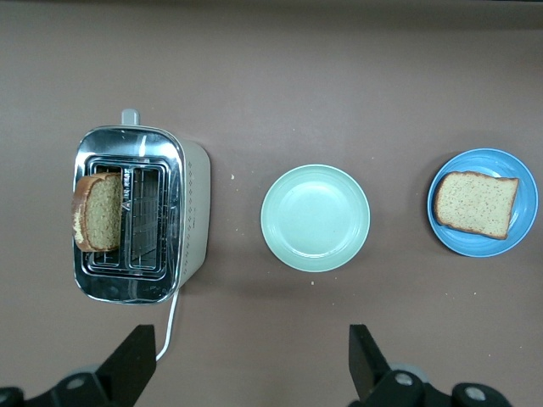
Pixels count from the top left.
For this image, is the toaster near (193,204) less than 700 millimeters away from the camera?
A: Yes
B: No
A
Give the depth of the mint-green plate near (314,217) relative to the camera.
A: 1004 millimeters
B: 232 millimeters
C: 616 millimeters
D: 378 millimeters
C
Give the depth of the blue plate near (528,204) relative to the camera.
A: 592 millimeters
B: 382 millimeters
A
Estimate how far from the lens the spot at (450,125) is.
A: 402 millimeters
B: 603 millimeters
B
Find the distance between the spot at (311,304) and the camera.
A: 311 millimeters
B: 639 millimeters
B
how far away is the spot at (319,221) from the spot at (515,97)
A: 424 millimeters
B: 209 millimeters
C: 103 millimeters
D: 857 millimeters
A
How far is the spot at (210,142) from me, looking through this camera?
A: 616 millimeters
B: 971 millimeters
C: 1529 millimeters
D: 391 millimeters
A
